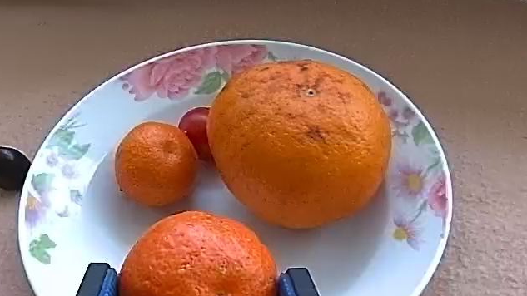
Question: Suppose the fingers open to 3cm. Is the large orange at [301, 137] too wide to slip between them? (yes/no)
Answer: Yes

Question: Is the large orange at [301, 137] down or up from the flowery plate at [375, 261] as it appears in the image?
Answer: Up

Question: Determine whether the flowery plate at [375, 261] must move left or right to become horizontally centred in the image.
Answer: Left

